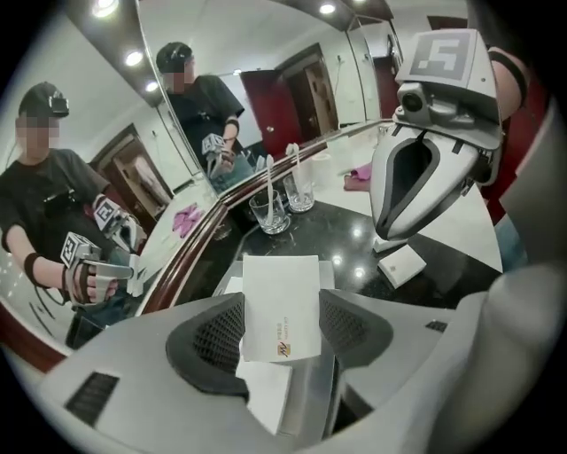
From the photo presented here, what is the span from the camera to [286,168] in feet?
1.216

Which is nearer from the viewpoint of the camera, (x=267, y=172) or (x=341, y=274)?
(x=341, y=274)

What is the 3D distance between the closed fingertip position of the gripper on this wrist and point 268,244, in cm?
21.8

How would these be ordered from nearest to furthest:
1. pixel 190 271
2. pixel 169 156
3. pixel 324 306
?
1. pixel 324 306
2. pixel 190 271
3. pixel 169 156

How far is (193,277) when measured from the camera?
0.202 metres

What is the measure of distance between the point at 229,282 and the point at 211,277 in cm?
6.5

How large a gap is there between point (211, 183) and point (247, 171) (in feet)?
0.305

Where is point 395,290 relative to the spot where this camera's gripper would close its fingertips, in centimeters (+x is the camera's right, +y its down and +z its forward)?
(17.4, 5.0, 4.8)

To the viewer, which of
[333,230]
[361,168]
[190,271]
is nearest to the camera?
[190,271]

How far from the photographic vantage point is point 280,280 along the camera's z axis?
0.096 metres

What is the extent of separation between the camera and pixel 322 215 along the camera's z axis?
344mm

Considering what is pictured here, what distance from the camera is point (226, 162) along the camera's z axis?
0.908 feet

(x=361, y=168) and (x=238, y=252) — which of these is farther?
(x=361, y=168)

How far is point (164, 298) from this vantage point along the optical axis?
0.138 meters

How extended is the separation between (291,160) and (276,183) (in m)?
0.091

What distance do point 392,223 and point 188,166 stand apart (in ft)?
6.991

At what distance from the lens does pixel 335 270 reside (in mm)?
222

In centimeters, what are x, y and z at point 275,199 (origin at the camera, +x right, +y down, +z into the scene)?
(-0.9, -6.2, 31.6)

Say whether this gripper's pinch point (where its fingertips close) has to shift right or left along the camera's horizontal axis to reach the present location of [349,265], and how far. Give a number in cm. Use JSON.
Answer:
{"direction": "right", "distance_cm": 11.8}

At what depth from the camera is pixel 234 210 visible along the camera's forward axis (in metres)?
0.327

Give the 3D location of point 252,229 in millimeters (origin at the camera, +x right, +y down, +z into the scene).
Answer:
(-80, 13, 383)

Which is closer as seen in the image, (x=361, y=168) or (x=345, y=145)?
(x=361, y=168)

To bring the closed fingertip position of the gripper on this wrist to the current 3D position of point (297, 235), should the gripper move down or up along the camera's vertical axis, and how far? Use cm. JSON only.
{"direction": "up", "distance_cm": 2.8}

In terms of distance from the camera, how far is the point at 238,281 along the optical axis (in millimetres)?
203

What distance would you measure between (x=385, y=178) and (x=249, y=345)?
18.0 centimetres

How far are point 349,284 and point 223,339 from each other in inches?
8.03

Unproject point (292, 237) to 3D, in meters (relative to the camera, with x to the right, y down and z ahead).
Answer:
(0.032, 0.030, 0.318)
